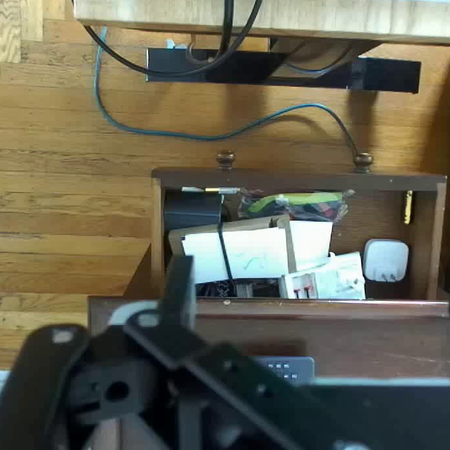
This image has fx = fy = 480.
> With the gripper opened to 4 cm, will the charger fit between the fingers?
no
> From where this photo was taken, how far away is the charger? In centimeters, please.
67.6 cm
